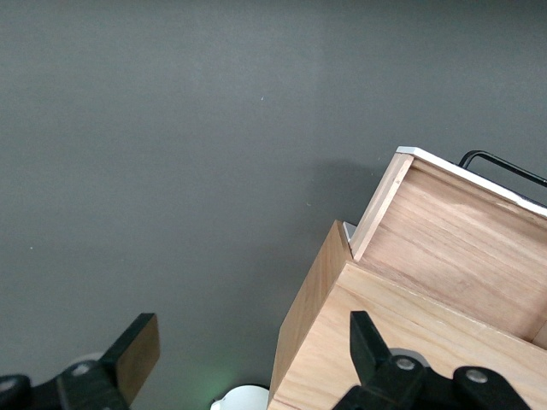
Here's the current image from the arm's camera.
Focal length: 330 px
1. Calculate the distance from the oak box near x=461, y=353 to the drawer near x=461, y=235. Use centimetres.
15.8 centimetres or so.
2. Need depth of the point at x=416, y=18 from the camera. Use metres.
About 0.525 metres.
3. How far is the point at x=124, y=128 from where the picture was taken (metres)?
I'd estimate 0.618 metres.
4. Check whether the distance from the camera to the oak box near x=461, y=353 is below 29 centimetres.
No.
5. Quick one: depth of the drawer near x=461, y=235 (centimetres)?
About 47.1 centimetres from the camera.
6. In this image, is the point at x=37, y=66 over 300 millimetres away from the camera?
Yes.
